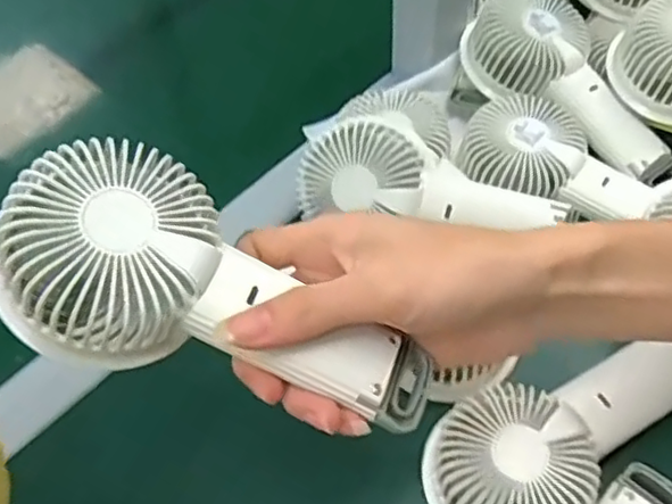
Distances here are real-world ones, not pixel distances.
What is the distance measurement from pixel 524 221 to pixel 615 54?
16.1 cm

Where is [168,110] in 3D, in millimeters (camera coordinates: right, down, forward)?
(-202, -170, 861)

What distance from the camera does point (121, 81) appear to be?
823 millimetres

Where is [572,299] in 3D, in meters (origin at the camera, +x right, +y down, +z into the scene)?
(0.099, 0.020, 0.298)

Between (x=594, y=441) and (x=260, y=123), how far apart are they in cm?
63.9

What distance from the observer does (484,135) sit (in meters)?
0.472

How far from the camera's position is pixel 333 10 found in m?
0.835

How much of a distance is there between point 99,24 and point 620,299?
0.675 metres

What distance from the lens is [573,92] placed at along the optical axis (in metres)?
0.486

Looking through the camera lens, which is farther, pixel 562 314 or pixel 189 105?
pixel 189 105

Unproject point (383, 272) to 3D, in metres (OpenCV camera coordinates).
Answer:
(0.018, 0.008, 0.272)

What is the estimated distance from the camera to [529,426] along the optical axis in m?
0.364

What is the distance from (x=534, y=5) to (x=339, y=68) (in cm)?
40.8

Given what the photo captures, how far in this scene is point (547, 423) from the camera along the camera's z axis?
363 millimetres

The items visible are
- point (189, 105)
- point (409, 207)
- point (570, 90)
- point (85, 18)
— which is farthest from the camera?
point (189, 105)

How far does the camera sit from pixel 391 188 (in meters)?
0.424

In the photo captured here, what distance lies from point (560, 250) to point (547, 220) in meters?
0.129

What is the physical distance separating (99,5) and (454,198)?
1.763ft

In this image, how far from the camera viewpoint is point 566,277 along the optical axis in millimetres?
293

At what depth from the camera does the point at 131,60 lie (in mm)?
819

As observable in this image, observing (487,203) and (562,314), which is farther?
(487,203)

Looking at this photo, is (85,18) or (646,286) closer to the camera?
(646,286)

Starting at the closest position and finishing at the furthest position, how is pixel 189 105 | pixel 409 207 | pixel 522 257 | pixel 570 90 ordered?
pixel 522 257 → pixel 409 207 → pixel 570 90 → pixel 189 105
